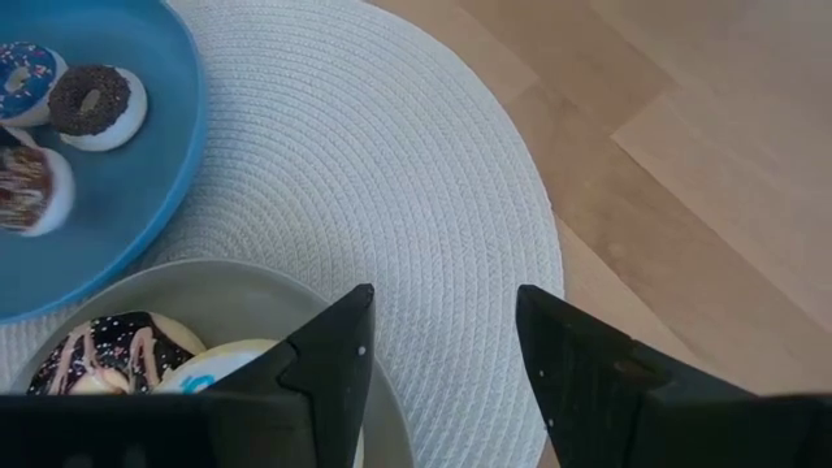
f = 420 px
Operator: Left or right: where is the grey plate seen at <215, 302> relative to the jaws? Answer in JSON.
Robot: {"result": "left"}
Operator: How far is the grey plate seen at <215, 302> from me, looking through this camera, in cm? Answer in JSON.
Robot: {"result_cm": 20.1}
